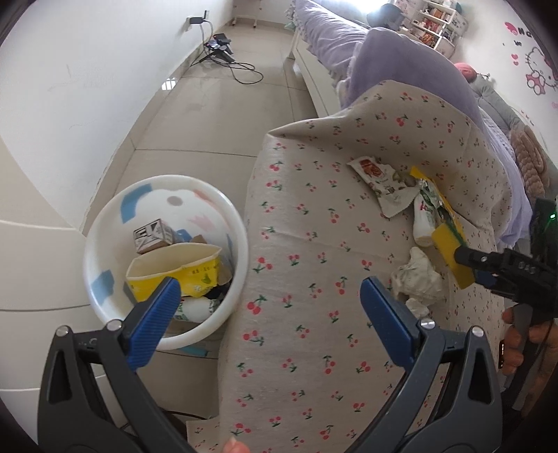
Input: What's the camera's distance to the white basin located at (x=98, y=244)? (Unit: inches)
Output: About 7.4 inches
Input: Which is the closer of the two, the small grey printed carton located at (x=153, y=237) or the tiled floor located at (x=216, y=105)?
Output: The small grey printed carton
Input: Which sits closer to the camera, the sponge located at (x=448, y=249) or the crushed yellow paper cup located at (x=174, y=268), in this frame?
Output: The sponge
Input: Estimate how far the white basin located at (x=98, y=244) lies from the spot at (x=170, y=352) in the physical scene. (Unit: inches)
Output: About 13.0 inches
